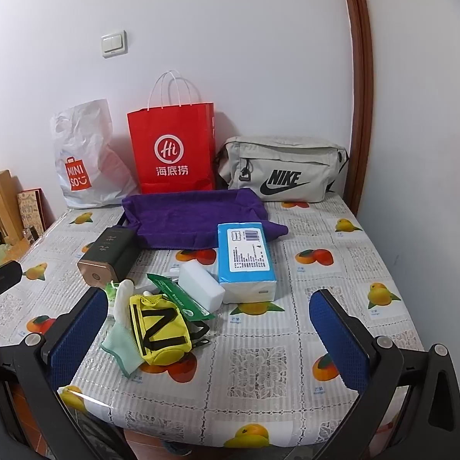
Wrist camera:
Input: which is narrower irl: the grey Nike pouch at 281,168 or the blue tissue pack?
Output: blue tissue pack
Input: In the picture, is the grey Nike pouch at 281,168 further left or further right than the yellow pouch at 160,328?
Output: right
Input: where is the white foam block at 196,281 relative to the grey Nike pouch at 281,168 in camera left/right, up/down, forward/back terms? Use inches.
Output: 8.6 to the left, then 9.3 down, then 10.5 back
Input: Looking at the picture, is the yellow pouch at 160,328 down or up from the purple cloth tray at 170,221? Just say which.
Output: down
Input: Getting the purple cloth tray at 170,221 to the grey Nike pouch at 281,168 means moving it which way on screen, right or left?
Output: right
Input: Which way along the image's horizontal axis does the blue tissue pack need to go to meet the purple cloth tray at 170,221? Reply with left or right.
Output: left
